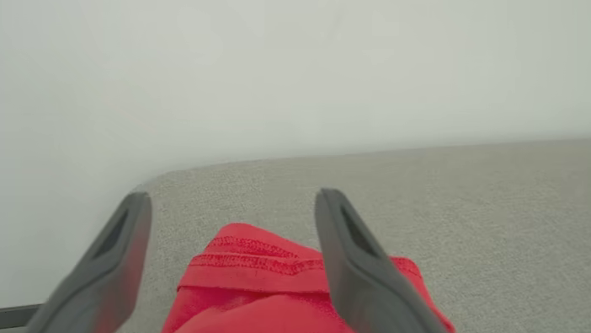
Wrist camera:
the depth at the spot at pixel [32, 144]?
(a) 40.5 centimeters
(b) 60.6 centimeters
=> (a)
How far away from the viewer does the spot at pixel [1, 169] sit?
(a) 41.0 centimeters
(b) 9.3 centimeters
(c) 19.5 centimeters
(d) 86.4 centimeters
=> (a)
closer one? the spot at pixel [112, 179] / the spot at pixel [520, 217]
(a) the spot at pixel [520, 217]
(b) the spot at pixel [112, 179]
=> (a)
Depth check: which is nearer the camera, the spot at pixel [557, 263] or the spot at pixel [306, 52]?
(a) the spot at pixel [557, 263]
(b) the spot at pixel [306, 52]
=> (a)
